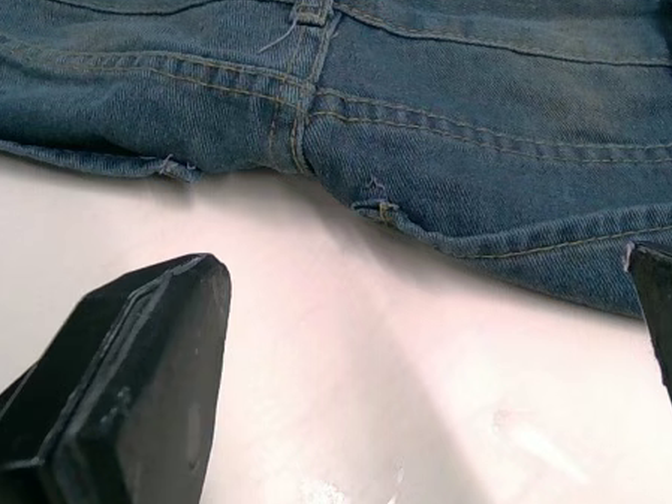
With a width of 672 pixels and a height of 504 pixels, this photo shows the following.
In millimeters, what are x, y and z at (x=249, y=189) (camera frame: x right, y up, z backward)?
(-29, 21, -201)

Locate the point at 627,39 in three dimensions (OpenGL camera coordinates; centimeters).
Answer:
(12.2, 8.9, -22.9)

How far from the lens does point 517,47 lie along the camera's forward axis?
0.728ft

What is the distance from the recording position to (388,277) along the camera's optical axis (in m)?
0.183

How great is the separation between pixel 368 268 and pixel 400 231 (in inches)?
0.74

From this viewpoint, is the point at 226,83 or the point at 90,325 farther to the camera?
the point at 226,83

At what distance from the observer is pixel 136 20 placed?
0.737 feet

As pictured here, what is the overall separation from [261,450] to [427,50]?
0.150m

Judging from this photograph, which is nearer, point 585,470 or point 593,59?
point 585,470

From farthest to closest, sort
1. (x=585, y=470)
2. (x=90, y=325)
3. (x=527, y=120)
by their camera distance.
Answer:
(x=527, y=120) → (x=585, y=470) → (x=90, y=325)

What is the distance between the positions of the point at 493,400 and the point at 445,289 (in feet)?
0.119

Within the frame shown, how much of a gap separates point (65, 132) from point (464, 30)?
0.150 metres

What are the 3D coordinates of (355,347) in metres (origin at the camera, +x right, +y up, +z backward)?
(0.006, -0.027, -0.170)

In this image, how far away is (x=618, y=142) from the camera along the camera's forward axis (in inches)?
7.71

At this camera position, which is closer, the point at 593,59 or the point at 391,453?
the point at 391,453

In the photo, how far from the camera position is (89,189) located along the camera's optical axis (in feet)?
0.641

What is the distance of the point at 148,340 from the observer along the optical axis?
6.9cm

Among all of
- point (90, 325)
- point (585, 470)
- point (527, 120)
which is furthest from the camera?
point (527, 120)

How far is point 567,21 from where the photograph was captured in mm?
235

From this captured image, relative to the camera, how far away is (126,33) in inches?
8.43

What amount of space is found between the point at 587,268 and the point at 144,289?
0.138 metres

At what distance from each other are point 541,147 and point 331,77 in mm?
76

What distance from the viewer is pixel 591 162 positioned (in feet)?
0.625
